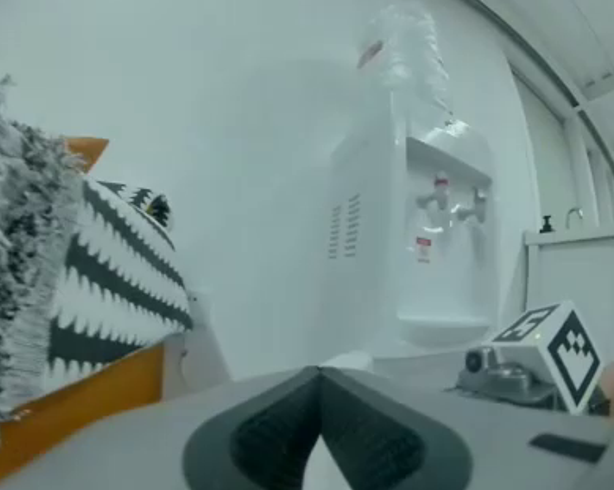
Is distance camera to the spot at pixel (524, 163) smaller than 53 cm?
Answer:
no
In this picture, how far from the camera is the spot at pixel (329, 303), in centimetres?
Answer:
about 50.0 cm
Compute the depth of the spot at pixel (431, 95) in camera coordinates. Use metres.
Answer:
about 0.452 m
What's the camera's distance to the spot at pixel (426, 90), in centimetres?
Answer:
about 45.1 cm
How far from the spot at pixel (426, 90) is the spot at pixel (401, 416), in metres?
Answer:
about 0.616 m
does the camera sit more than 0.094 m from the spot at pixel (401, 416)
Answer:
no
